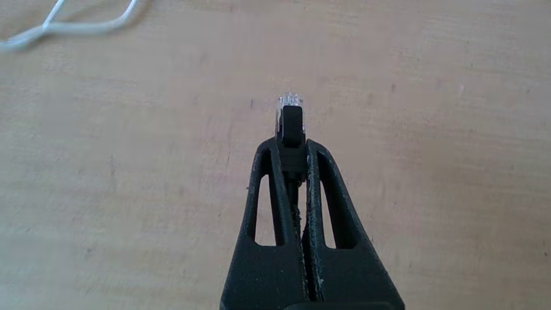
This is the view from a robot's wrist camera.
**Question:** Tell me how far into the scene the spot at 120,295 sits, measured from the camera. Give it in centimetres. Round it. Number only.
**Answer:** 16

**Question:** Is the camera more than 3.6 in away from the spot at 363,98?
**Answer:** yes

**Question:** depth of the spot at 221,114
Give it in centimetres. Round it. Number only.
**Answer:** 19

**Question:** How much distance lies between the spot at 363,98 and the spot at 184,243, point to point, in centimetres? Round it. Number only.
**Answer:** 14

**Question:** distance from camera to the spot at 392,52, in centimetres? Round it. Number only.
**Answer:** 22

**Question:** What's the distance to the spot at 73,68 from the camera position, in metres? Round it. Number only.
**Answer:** 0.19

